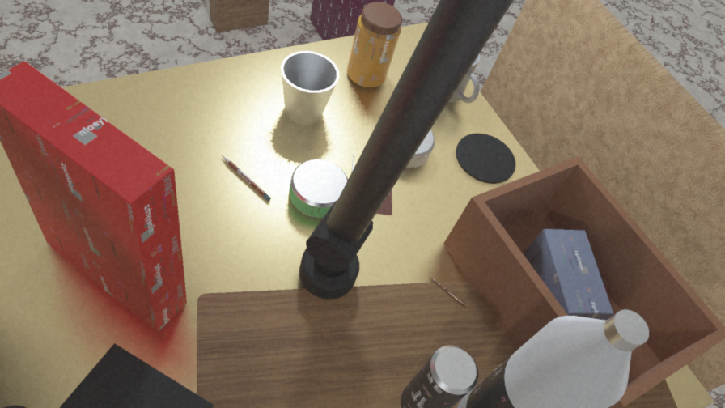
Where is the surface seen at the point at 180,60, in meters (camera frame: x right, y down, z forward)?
(-0.589, -0.466, 1.911)

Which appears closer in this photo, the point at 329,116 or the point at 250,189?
the point at 250,189

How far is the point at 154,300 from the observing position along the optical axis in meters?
0.646

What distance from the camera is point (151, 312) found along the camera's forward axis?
2.186ft

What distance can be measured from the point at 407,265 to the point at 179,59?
1379 millimetres

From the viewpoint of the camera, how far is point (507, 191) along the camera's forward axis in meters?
0.790

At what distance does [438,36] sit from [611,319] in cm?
26.9

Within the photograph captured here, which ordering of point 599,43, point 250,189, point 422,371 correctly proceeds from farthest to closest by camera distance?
point 599,43, point 250,189, point 422,371

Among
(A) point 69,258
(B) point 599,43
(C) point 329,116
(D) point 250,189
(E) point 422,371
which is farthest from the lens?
(B) point 599,43

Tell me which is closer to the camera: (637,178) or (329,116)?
(329,116)

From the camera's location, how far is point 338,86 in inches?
39.74

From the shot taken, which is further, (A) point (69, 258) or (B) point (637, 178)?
(B) point (637, 178)

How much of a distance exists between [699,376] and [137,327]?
3.410 feet

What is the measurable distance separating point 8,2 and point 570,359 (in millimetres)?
2074

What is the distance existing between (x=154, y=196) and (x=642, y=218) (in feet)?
3.207

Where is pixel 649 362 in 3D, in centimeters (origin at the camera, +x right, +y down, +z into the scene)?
(40.0, 22.1, 82.1)

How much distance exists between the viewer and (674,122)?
1.042 metres

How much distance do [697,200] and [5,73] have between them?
1056 mm

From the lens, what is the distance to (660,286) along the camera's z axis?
2.579 feet

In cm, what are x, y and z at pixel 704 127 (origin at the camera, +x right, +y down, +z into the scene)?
(57.8, -12.9, 99.6)

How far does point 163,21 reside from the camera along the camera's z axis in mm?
1996

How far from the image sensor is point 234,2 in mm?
1943

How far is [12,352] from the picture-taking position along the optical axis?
26.19 inches
